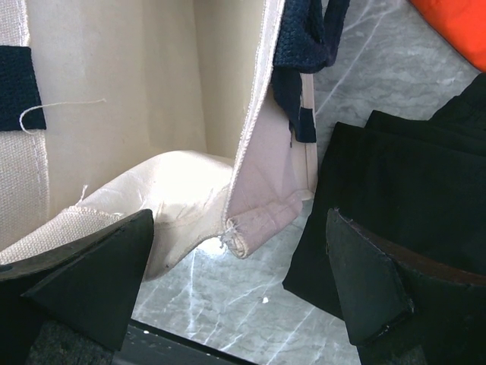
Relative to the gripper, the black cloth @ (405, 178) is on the right.
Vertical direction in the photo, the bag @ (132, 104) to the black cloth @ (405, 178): down.
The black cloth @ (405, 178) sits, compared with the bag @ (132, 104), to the right in the photo.
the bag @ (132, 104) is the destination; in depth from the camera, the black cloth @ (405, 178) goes closer
